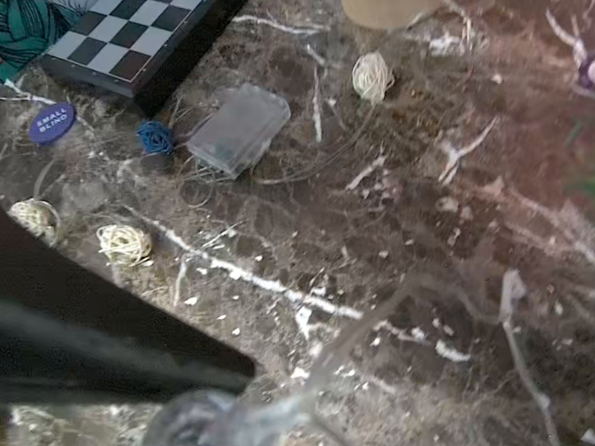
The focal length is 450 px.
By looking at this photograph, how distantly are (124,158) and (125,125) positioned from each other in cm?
4.0

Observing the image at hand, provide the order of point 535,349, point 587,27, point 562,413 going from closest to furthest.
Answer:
point 562,413, point 535,349, point 587,27

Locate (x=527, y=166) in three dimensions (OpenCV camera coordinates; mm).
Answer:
(171, -38, 315)

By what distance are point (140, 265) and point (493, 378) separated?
0.897ft

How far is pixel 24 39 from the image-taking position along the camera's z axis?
61.1 cm

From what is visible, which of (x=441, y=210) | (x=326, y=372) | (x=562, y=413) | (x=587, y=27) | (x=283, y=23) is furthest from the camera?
(x=283, y=23)

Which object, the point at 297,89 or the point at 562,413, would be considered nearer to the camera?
the point at 562,413

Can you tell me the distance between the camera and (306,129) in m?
0.397

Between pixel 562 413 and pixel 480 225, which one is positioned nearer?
pixel 562 413

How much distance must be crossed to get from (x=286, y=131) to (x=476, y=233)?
7.26 inches

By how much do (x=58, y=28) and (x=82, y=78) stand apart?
20.7cm

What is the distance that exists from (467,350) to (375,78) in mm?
214

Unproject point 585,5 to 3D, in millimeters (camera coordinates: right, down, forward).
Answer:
(256, -180, 373)

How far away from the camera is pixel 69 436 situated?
324mm

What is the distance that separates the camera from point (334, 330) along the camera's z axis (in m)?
0.302

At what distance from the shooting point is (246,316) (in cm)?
32.8

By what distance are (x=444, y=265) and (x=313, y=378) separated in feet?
0.366

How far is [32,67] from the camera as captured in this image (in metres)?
0.559

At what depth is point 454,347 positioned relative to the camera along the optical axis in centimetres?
27.2

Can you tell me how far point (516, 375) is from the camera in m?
0.252

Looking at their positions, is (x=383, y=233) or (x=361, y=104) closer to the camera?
(x=383, y=233)

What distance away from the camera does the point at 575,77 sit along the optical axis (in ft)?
1.116

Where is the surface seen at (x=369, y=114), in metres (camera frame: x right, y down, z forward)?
(0.064, -0.085, 0.381)
